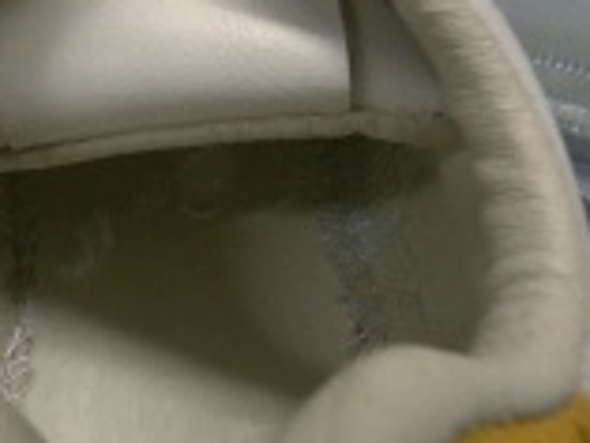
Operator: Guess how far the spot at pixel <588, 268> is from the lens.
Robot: 7.5 cm
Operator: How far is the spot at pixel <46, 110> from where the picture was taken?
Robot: 7.3 cm
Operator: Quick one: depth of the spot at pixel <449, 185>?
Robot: 8.1 cm
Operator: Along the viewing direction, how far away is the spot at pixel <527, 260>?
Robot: 7.4 cm
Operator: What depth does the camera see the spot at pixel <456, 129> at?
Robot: 7.9 cm
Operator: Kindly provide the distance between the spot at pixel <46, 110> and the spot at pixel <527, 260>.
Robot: 4.3 cm
